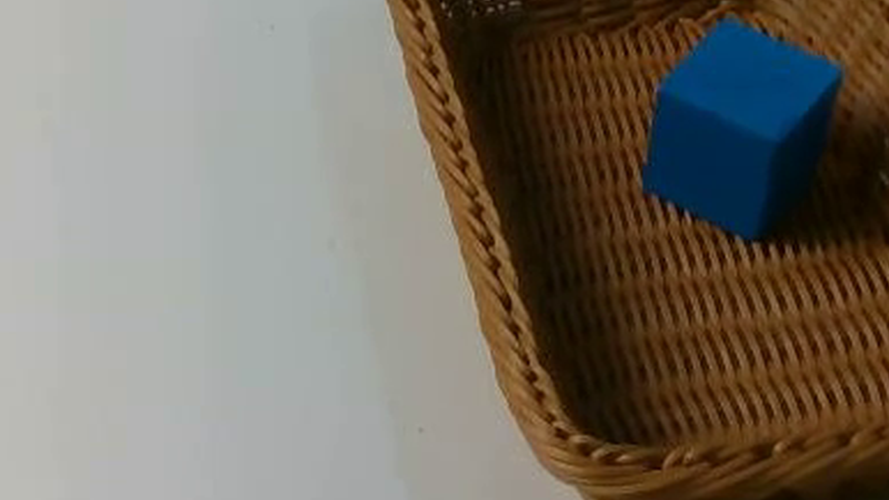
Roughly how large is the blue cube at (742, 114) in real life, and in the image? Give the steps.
Actual span ≈ 7.0 cm
Endpoints: (698, 217), (775, 39)
Span in pixels = √((775 − 698)² + (217 − 39)²) = 194 px
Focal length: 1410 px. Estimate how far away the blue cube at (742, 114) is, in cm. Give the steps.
Depth = focal length × actual span / span in pixels = 1410 × 7.0 / 194 = 50.9 cm
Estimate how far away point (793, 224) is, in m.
0.53
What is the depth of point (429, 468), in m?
0.47
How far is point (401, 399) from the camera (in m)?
0.49
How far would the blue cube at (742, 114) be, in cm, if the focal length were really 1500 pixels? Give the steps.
Depth = focal length × actual span / span in pixels = 1500 × 7.0 / 194 = 54.1 cm
